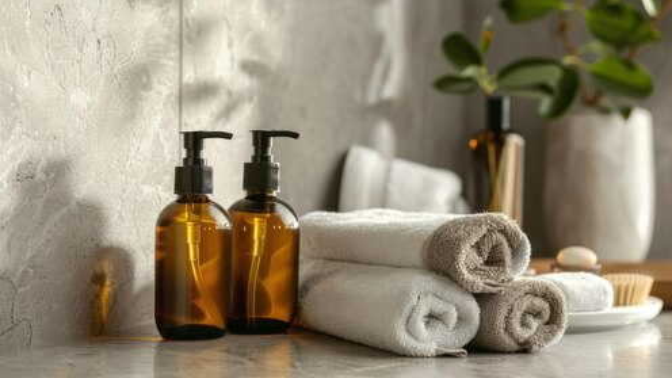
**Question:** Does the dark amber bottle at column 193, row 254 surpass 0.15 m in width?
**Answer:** No.

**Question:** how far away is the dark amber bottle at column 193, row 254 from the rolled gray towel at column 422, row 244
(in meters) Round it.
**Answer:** 0.2 m.

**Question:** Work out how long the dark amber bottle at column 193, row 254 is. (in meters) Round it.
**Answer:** 0.2 m.

